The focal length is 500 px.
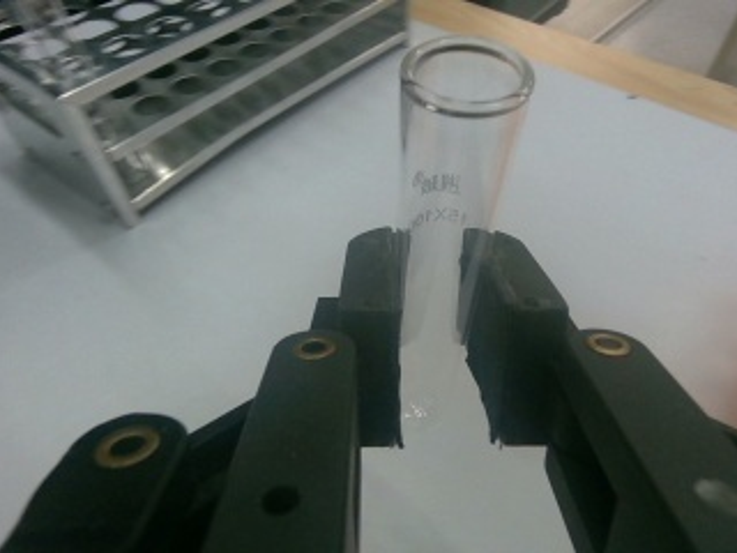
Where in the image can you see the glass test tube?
[459, 185]

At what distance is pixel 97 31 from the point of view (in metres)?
0.235

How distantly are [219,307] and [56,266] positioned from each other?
3.36 inches

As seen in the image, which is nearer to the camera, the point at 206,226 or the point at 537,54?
the point at 206,226

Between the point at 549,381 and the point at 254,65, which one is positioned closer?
the point at 549,381

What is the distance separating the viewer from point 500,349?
8.0 cm

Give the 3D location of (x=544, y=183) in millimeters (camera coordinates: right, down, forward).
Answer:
(97, -51, 270)

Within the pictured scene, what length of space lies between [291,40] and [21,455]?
0.796ft

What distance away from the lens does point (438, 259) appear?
0.084 metres

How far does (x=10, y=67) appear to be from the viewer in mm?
218

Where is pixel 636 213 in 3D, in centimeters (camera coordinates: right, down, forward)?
(14.0, -3.3, 25.3)

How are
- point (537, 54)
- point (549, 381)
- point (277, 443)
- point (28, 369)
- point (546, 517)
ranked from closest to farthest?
point (277, 443), point (549, 381), point (546, 517), point (28, 369), point (537, 54)

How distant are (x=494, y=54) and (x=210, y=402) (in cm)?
16.7

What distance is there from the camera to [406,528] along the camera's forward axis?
164 millimetres

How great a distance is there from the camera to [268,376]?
0.069 m

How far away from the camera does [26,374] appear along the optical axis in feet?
0.676

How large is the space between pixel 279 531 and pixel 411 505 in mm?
134

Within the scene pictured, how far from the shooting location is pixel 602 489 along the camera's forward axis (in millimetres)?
66
